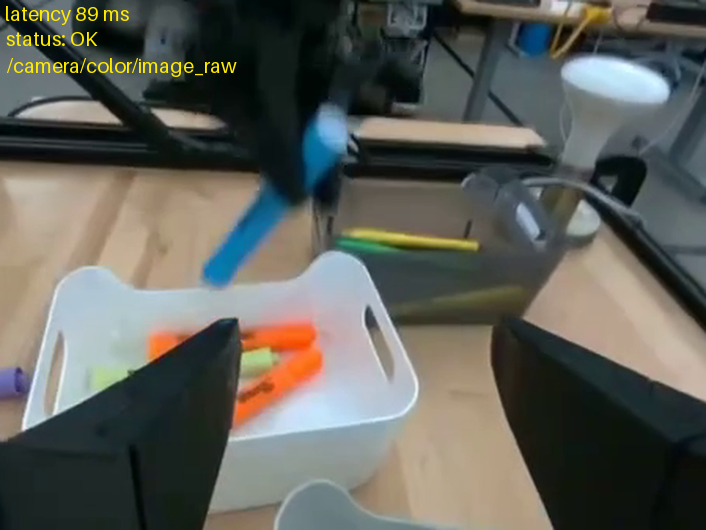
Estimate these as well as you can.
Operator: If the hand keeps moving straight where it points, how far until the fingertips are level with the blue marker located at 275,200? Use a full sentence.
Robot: The remaining forward travel before the fingers are even with the blue marker located at 275,200 is 12.4 centimeters.
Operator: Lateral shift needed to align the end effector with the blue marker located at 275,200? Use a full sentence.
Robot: The sideways correction needed to align the end effector with the blue marker located at 275,200 is 2.7 centimeters to the left.
